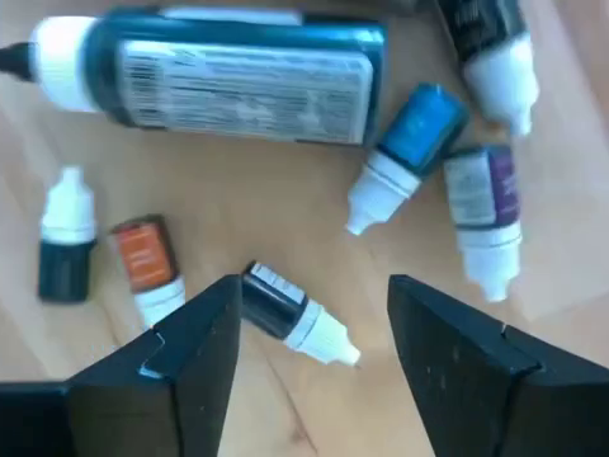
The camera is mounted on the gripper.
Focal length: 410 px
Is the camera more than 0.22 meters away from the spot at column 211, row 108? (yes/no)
no
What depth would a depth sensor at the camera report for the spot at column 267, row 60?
Its depth is about 0.102 meters.
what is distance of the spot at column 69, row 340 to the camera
0.162 meters or so.
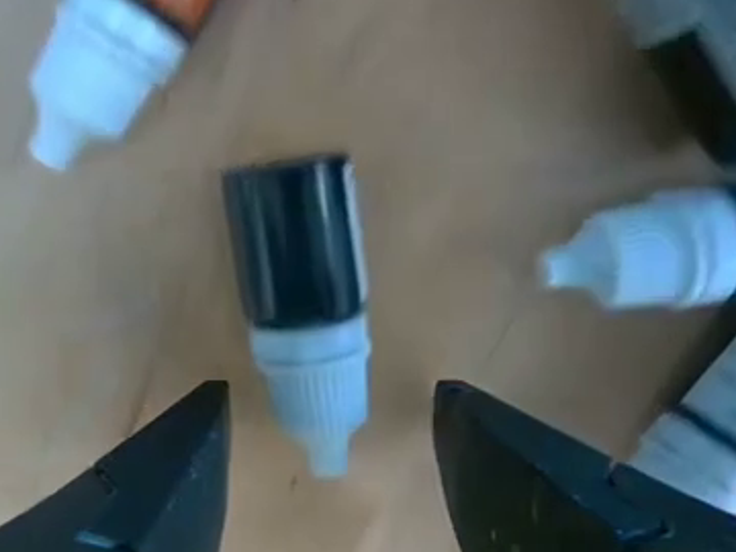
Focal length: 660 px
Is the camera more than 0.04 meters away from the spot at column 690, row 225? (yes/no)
yes
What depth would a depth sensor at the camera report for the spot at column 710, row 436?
Its depth is about 0.106 meters.
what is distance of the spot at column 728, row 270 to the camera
0.100 meters or so.
